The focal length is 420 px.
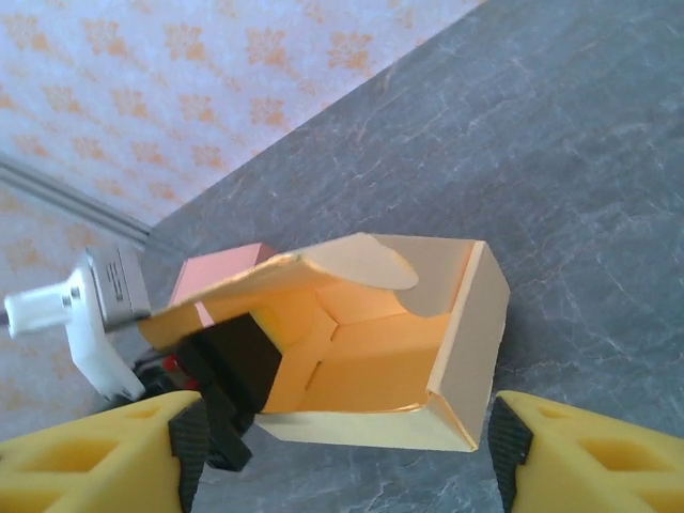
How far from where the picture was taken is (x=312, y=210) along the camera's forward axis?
0.446m

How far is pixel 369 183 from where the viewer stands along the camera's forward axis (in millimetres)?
401

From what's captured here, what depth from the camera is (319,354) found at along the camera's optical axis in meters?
0.316

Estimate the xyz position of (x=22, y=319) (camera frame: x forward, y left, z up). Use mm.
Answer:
(199, 155, -32)

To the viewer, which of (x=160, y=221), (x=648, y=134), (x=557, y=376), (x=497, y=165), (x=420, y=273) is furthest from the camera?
(x=160, y=221)

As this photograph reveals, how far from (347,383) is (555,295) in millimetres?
144

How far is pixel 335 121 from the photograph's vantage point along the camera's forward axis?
498 mm

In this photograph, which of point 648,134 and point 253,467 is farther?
point 253,467

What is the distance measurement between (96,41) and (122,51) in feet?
0.091

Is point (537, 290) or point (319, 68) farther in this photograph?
point (319, 68)

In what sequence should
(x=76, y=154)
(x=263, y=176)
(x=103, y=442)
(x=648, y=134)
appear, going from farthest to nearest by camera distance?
(x=76, y=154)
(x=263, y=176)
(x=648, y=134)
(x=103, y=442)

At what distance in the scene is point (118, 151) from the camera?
0.642 metres

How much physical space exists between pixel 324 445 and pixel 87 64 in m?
0.525

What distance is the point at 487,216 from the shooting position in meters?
0.295

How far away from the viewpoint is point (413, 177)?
1.195 ft

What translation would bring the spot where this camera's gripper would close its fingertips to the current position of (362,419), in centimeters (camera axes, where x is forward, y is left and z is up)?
(10.8, -0.8, -4.5)

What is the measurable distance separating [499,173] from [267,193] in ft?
1.019

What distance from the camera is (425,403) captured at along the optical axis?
0.575 feet

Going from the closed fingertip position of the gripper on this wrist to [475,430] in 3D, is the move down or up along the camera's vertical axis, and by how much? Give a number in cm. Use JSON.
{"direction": "down", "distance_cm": 4.6}

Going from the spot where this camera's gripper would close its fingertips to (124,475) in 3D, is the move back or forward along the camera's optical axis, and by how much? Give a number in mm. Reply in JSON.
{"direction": "back", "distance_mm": 32}

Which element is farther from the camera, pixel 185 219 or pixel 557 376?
pixel 185 219

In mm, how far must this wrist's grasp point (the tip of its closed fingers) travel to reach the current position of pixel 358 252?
66

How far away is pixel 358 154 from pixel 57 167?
0.556 metres

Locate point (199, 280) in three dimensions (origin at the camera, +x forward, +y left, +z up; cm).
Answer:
(45.9, 16.2, -3.0)

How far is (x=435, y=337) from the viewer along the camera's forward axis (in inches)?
10.59

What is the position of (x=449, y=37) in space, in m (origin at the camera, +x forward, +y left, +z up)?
(0.417, -0.104, 0.216)

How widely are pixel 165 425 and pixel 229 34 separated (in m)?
0.486
